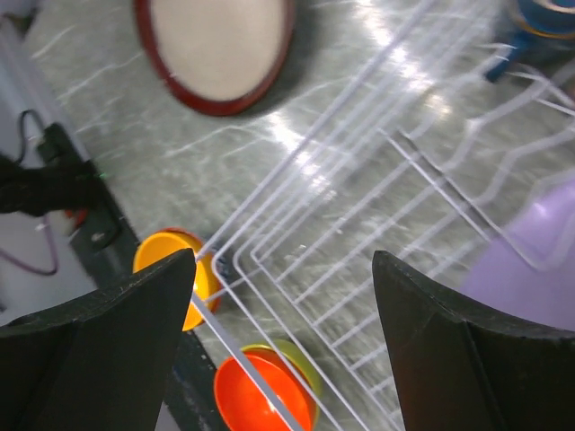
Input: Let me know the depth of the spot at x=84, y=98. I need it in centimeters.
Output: 50.3 cm
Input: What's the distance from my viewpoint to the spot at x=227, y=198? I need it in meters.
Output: 0.427 m
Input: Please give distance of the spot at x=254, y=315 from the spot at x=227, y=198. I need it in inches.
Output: 5.8 in
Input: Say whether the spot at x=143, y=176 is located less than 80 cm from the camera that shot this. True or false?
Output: true
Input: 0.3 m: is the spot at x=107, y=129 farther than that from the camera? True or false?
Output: true
